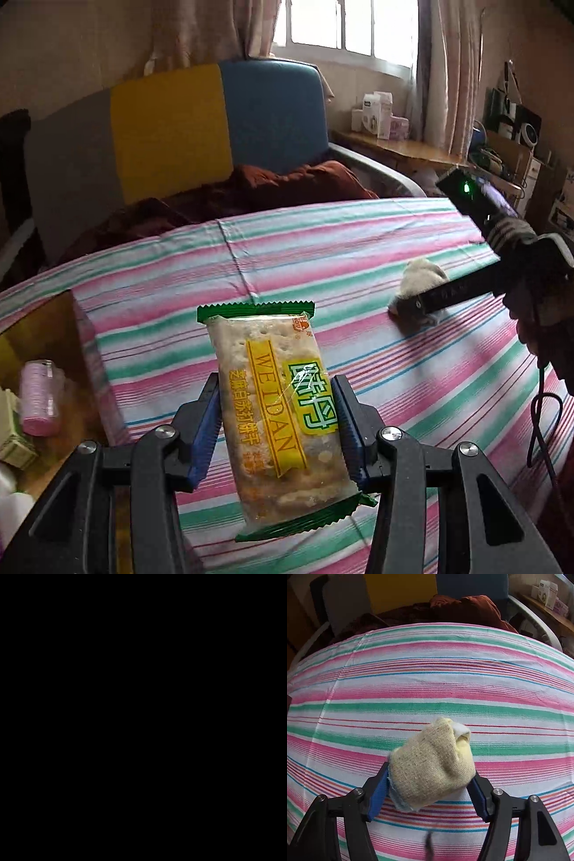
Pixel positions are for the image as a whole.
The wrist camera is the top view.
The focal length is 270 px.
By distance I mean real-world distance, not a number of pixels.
- I'd like to know the distance between the spot at (291,145) and the spot at (57,365). A rough figure will do. Answer in a sentence.
- The vector from the spot at (291,145) to the spot at (57,365) has a length of 904 millimetres.
- Which has more distance from the camera: the chair @ (172,127) or the dark red box @ (70,353)? Answer in a sentence.
- Of the dark red box @ (70,353) and the chair @ (172,127), the one sitting further away is the chair.
- I'd like to know the distance between the dark red box @ (70,353) and the striped tablecloth @ (366,247). A rough figure will do. Answer in a sentence.
- The distance from the dark red box @ (70,353) to the striped tablecloth @ (366,247) is 382 millimetres.
- farther from camera: the cracker packet @ (278,406) than the shelf @ (393,145)?
- No.
